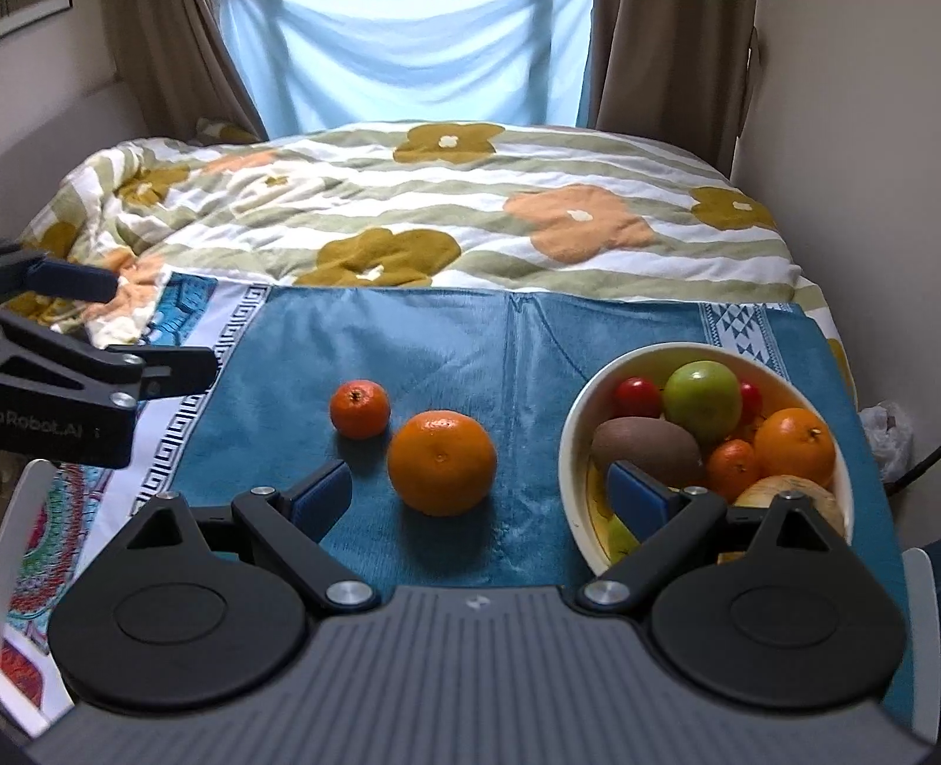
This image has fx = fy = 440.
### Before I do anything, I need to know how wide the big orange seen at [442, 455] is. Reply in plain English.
My estimate is 58 millimetres.

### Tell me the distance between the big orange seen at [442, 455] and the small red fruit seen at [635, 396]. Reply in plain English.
It comes to 122 millimetres.

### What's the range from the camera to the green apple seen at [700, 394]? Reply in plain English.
I'd estimate 233 millimetres.

